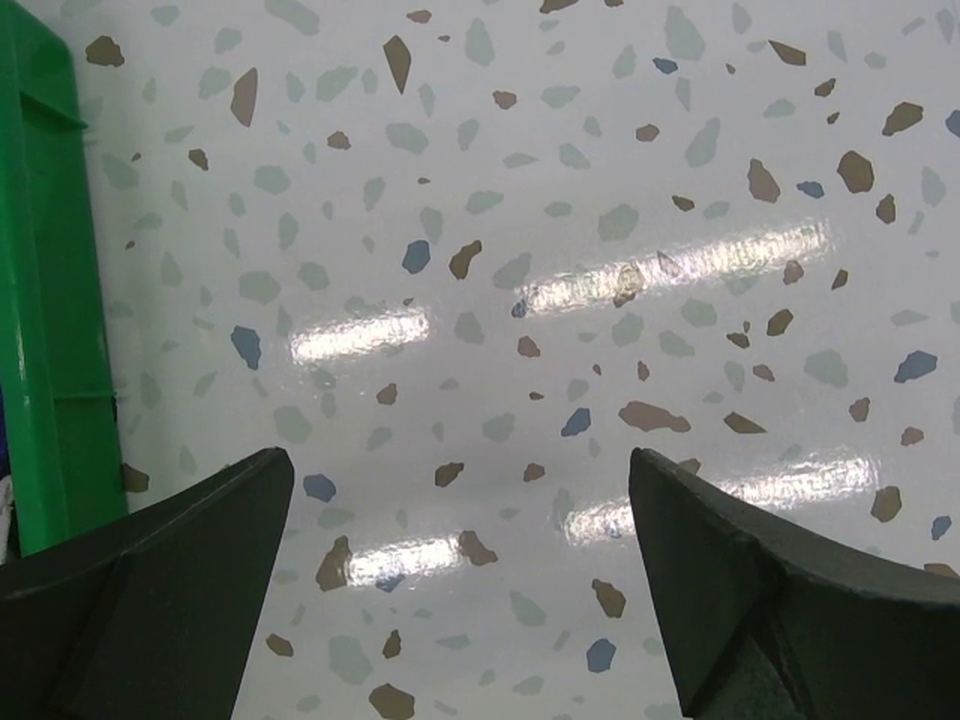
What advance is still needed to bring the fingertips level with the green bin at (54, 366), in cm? 7 centimeters ahead.
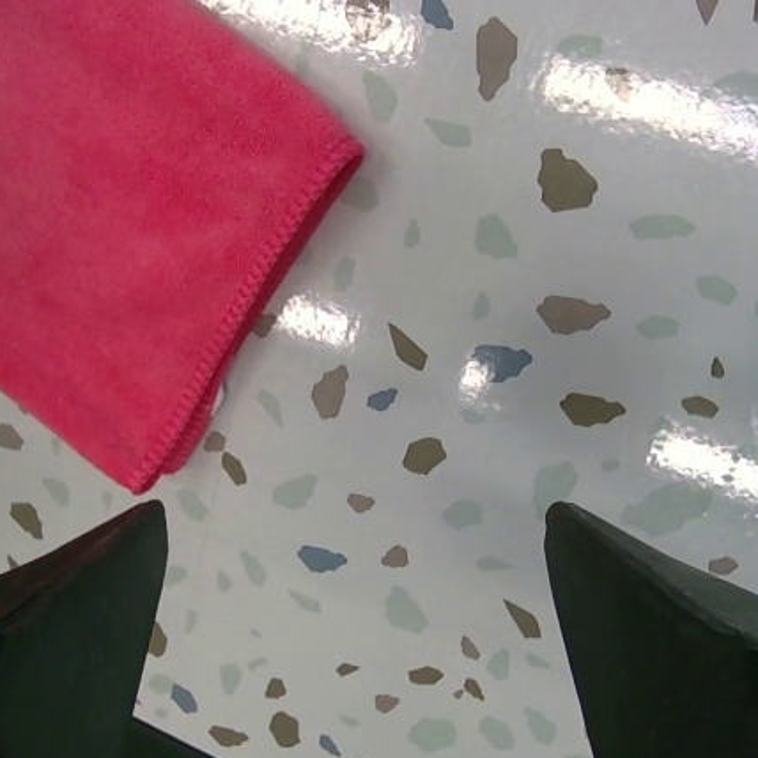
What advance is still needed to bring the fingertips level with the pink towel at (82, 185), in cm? 13 centimeters ahead.
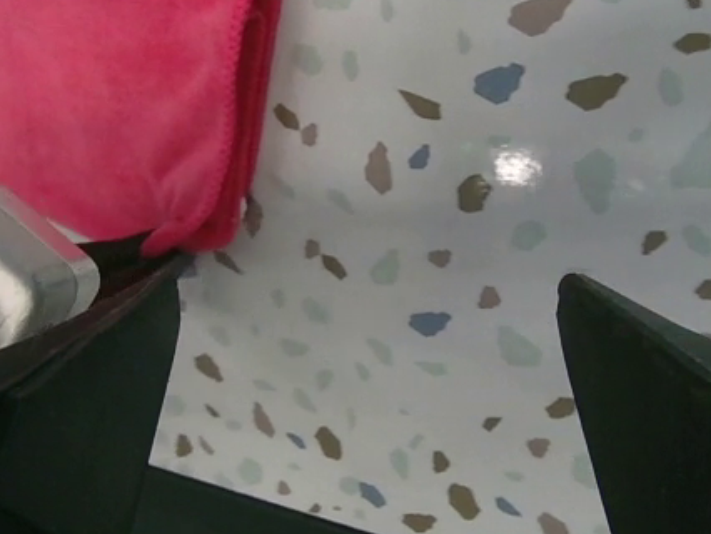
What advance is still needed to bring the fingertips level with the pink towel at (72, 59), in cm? 17 centimeters ahead.
